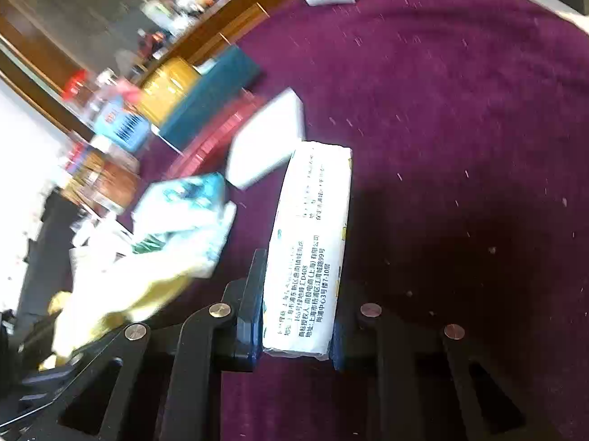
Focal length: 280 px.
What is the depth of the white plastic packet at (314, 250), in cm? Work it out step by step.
Physical size ≈ 2.5 cm
Edge pixels: (269, 245), (342, 254)
Apparent size = √((342 - 269)² + (254 - 245)²) = 74 px
Distance = focal length × physical size / apparent size = 280 × 2.5 / 74 = 9.5 cm
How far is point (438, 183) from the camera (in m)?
0.135
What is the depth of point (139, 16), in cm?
100.3
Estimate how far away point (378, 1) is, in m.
0.291
